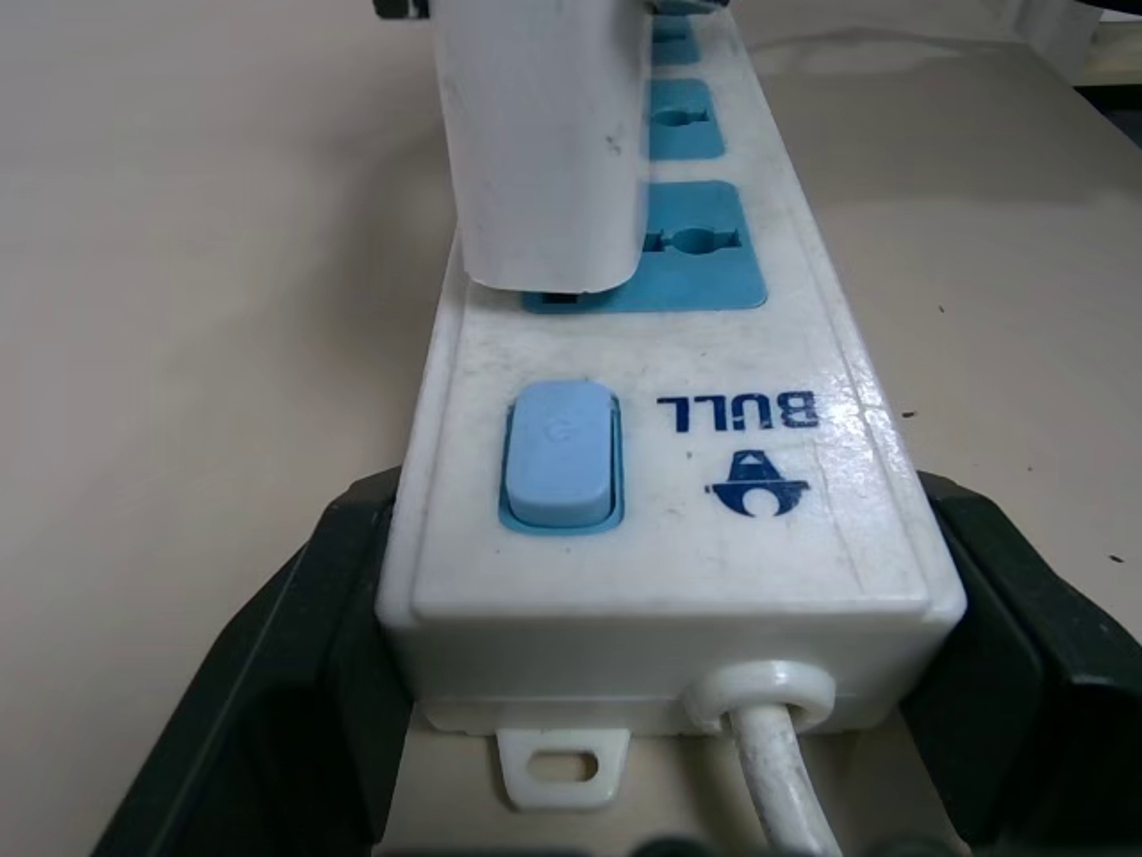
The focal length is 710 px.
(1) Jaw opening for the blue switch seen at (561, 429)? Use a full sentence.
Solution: Measured across, the blue switch seen at (561, 429) comes to 1.1 cm.
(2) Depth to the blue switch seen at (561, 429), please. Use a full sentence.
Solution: The depth of the blue switch seen at (561, 429) is 7.6 cm.
